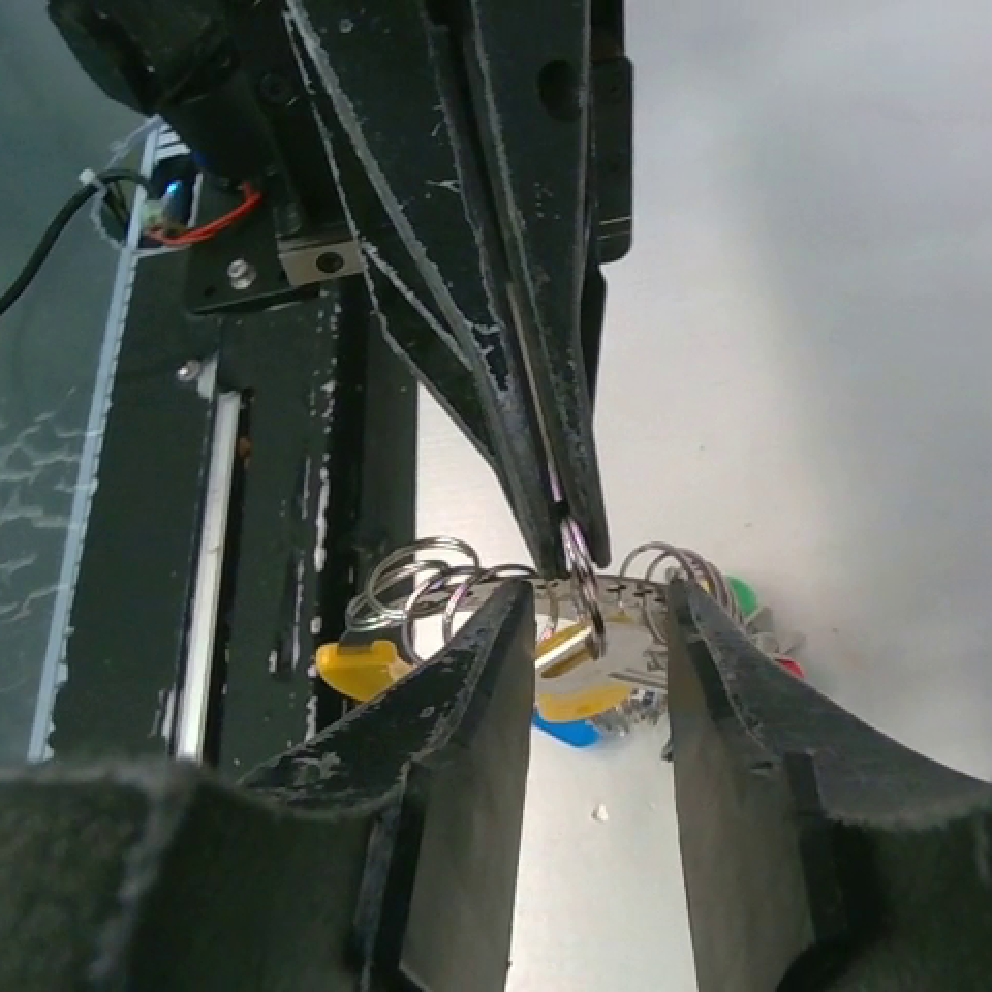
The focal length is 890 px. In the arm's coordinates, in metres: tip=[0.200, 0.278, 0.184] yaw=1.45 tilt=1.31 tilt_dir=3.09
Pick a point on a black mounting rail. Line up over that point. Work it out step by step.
Black mounting rail: at (323, 412)
Going straight down, the gripper lands at: (628, 632)
Offset right in the image ~ -0.173 m
Offset up in the image ~ 0.152 m
Image right, in the arm's axes = (cos(yaw), sin(yaw)) = (cos(1.45), sin(1.45)) = (0.121, 0.993)
Image up, in the arm's axes = (-sin(yaw), cos(yaw)) = (-0.993, 0.121)
Move = offset right * image right + offset up * image up = -0.173 * (0.121, 0.993) + 0.152 * (-0.993, 0.121) = (-0.172, -0.153) m
Goal = tip + move = (0.200, 0.278) + (-0.172, -0.153) = (0.028, 0.125) m
Length of the move = sqrt((-0.172)**2 + (-0.153)**2) = 0.230 m
Already lined up (within 0.02 m)? 0.230 >= 0.02, so no
